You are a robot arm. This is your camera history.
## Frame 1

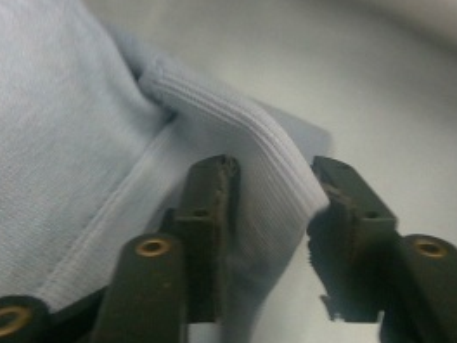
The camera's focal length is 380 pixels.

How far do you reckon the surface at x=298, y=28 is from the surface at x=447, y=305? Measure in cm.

about 15.1 cm

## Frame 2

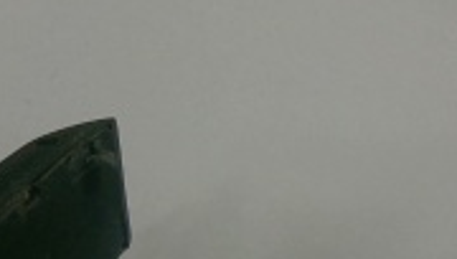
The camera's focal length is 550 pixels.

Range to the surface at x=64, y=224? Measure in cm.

about 8.0 cm

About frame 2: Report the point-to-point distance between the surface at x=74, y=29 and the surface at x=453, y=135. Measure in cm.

about 15.5 cm

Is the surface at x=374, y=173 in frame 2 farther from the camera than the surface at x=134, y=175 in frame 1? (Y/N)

Y

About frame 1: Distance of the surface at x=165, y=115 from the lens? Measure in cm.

about 13.4 cm

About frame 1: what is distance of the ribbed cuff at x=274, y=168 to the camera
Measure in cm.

about 9.5 cm

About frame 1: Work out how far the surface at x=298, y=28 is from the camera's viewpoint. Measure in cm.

about 17.9 cm

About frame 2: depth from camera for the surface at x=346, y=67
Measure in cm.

about 21.6 cm

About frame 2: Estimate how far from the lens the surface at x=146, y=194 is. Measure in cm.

about 18.2 cm

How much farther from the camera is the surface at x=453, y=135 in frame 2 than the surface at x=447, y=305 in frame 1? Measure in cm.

13.3 cm

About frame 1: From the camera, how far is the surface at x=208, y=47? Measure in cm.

about 16.9 cm

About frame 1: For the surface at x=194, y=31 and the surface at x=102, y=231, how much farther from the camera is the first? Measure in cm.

about 6.5 cm

